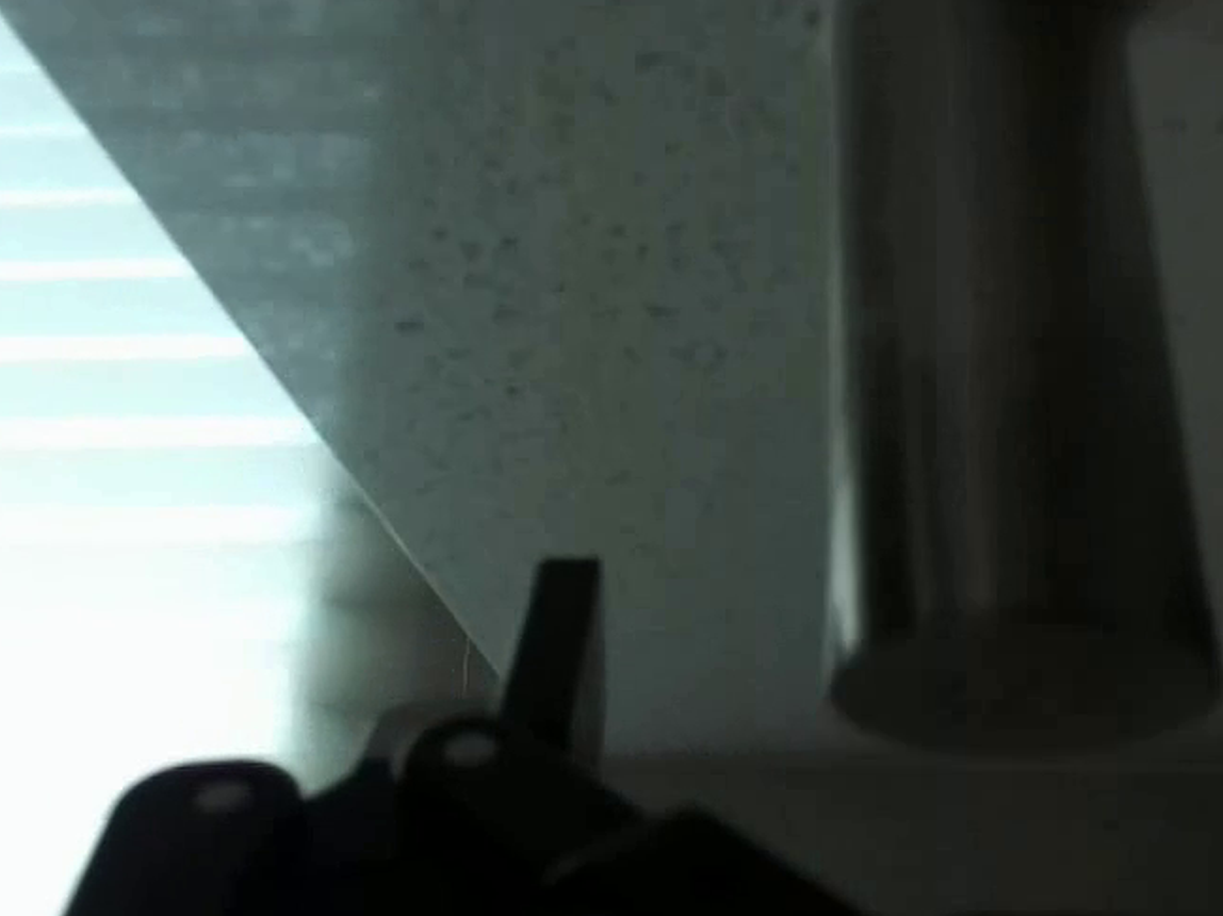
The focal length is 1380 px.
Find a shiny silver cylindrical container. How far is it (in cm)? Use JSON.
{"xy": [1018, 587], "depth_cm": 11.1}
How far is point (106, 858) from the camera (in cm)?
10.1
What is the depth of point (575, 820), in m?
0.10
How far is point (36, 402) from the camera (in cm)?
73.9
